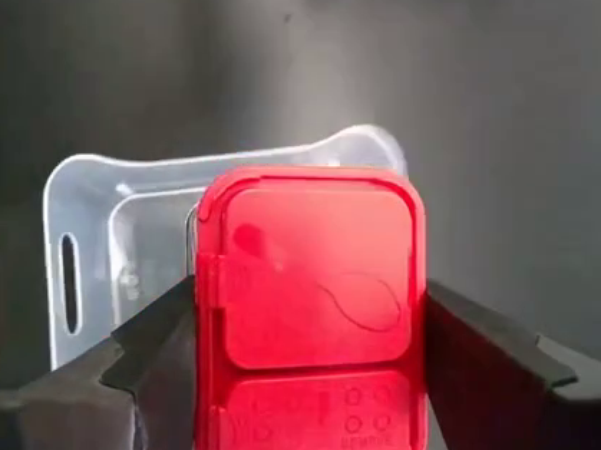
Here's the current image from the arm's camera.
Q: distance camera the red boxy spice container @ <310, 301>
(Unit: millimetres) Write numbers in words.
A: eighty-nine millimetres
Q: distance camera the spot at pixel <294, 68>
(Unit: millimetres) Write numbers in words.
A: three hundred thirty-two millimetres
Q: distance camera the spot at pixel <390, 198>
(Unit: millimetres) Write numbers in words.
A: ninety-four millimetres
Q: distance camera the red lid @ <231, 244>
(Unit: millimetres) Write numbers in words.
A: eighty-six millimetres
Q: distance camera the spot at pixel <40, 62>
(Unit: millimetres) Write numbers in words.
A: three hundred sixteen millimetres
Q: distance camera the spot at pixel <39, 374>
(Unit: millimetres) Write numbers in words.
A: two hundred ninety-three millimetres
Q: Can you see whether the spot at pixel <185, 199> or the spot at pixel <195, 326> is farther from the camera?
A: the spot at pixel <185, 199>
